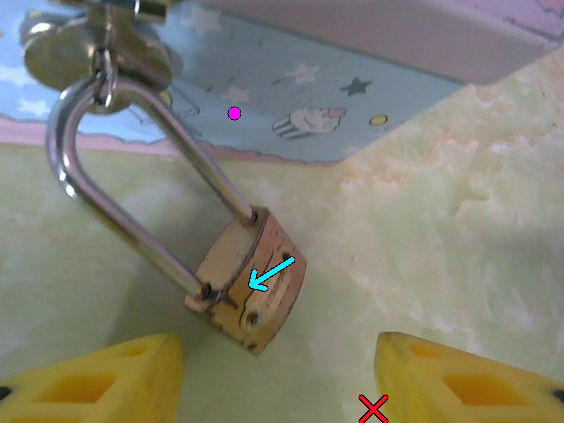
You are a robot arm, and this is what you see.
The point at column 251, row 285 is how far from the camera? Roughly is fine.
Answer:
89 millimeters
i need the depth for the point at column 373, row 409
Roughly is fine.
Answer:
120 millimeters
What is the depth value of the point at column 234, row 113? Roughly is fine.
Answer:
88 millimeters
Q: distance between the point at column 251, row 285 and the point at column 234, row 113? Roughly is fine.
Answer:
40 millimeters
